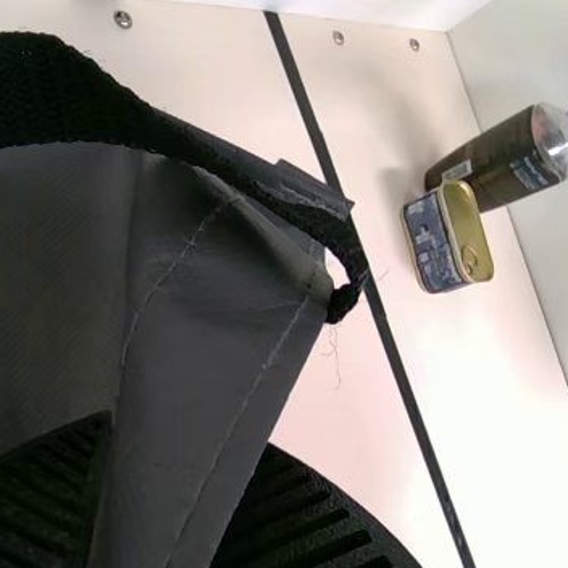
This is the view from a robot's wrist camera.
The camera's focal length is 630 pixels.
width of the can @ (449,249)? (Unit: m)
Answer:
0.072 m
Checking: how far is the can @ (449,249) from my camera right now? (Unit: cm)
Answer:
59.6 cm
